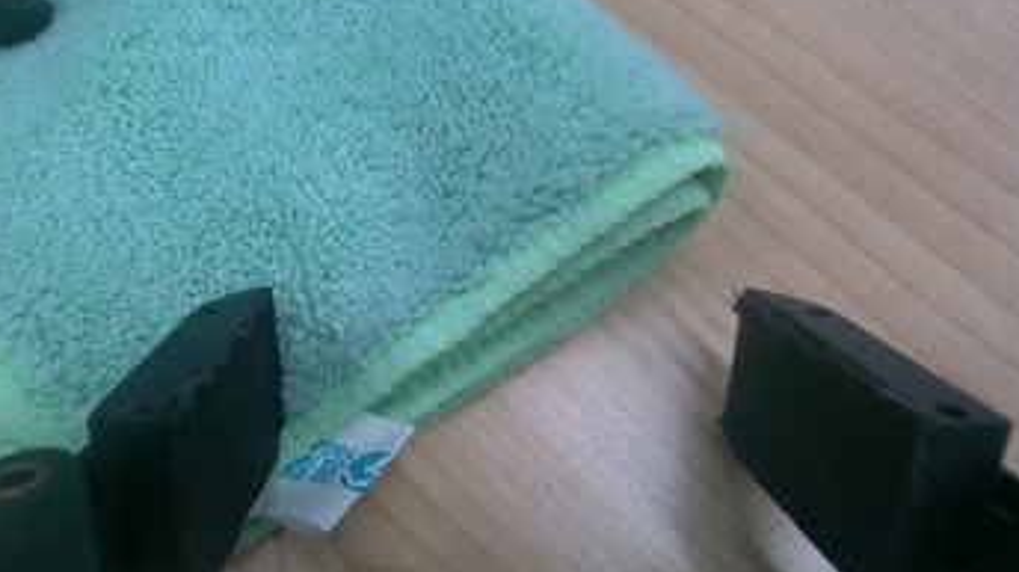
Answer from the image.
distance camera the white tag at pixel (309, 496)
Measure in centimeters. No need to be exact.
8

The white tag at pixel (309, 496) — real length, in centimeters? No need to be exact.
2

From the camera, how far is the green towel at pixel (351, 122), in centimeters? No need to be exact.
10

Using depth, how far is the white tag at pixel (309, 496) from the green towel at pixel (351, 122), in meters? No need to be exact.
0.06

